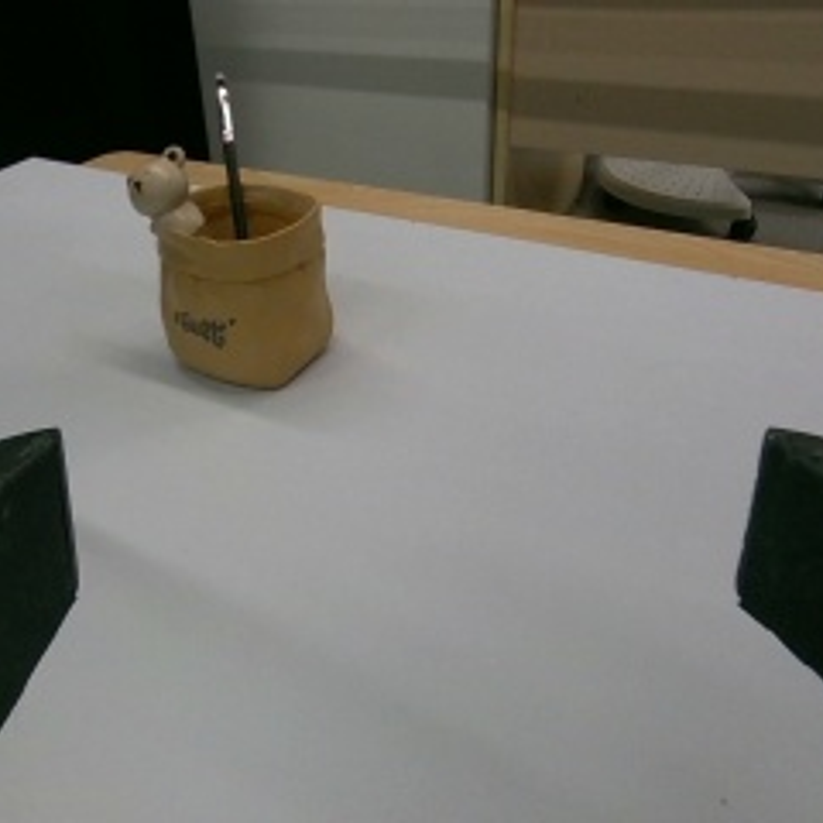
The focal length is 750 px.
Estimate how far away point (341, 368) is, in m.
0.366
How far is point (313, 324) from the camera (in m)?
0.353
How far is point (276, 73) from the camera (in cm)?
169.7
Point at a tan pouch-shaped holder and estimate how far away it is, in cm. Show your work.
Position in the image: (245, 296)
Edges: (161, 291), (322, 282)
Apparent span = sqrt((322 - 161)^2 + (291 - 282)^2) = 161 px
True span ≈ 7.5 cm
Distance = focal length * true span / apparent span = 750 * 7.5 / 161 = 34.9 cm
